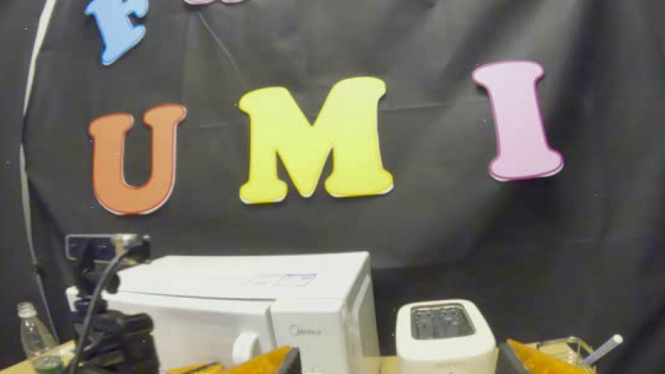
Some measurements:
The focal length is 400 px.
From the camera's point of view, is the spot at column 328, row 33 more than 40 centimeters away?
Yes
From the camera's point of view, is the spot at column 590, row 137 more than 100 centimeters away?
No
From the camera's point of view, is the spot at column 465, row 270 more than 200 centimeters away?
No
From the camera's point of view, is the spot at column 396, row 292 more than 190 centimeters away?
No
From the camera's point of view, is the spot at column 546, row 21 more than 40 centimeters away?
Yes
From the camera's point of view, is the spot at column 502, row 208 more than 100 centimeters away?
No
